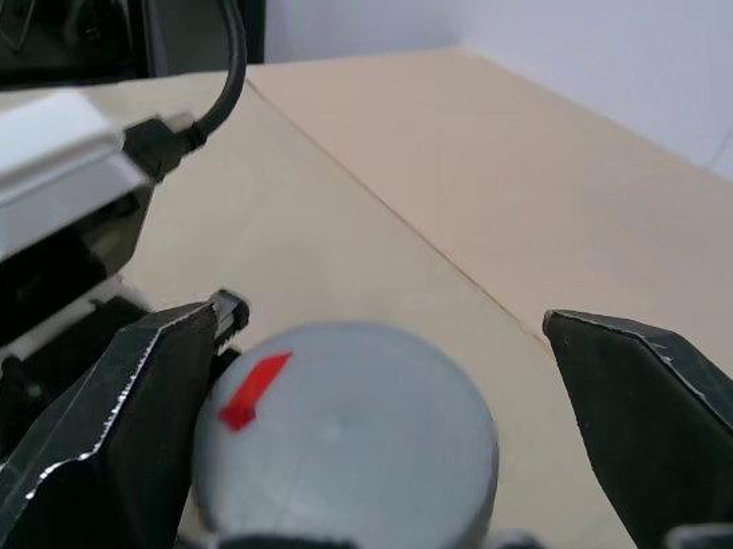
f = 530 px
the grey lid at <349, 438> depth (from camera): 3.2 in
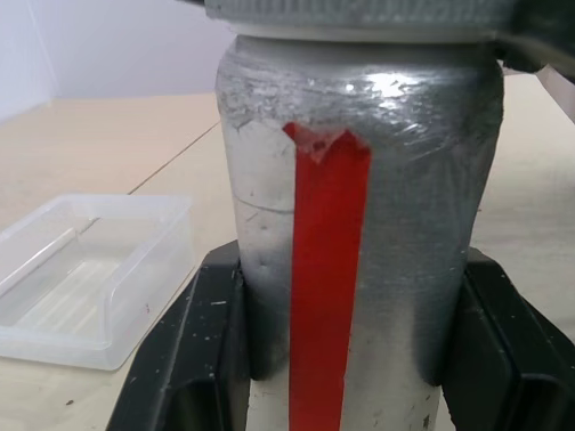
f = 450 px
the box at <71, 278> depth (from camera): 11.0 in
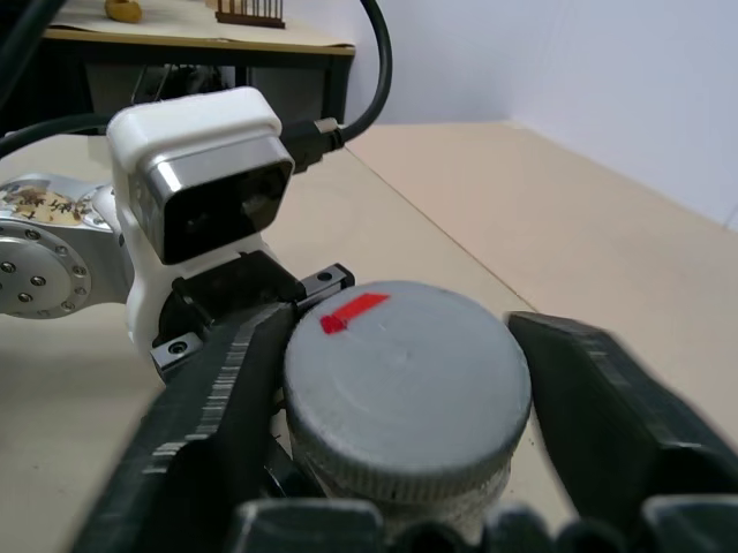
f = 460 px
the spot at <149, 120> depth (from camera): 4.7 in
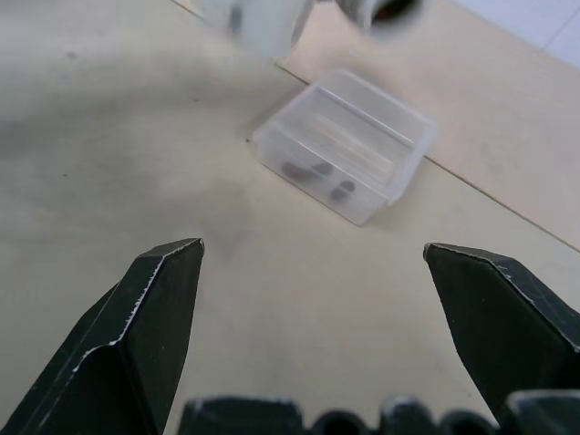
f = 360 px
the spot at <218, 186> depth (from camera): 9.7 in
